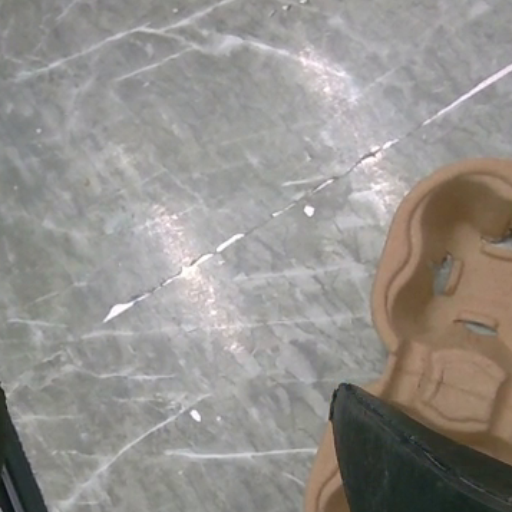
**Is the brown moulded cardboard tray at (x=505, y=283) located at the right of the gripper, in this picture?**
Yes.

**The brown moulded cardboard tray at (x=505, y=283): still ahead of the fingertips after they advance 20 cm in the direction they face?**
No.

